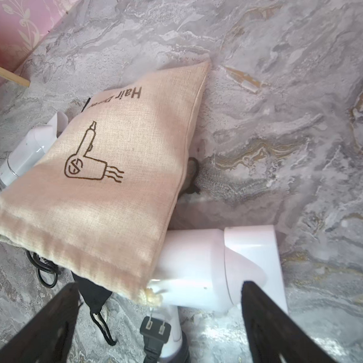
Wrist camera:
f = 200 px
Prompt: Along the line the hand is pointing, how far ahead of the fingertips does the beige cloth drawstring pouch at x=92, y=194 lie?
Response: 12 cm

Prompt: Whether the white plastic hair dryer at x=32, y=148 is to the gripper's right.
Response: no

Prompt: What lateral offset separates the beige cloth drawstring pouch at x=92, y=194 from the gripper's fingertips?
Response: 7 cm left

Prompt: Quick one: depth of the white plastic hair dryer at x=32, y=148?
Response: 35 cm

